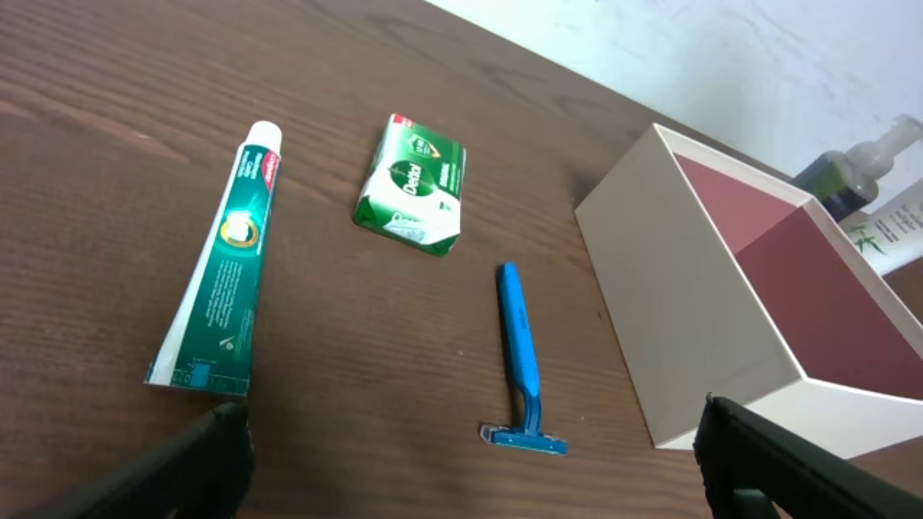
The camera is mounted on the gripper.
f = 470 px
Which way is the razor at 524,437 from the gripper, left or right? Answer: right
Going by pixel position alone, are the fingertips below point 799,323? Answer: yes
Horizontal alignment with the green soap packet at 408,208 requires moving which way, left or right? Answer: left
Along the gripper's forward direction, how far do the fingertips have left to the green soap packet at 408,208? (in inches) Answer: 6.7 in
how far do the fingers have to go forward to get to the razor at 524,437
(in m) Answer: 0.087 m
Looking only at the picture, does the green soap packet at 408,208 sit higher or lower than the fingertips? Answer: higher
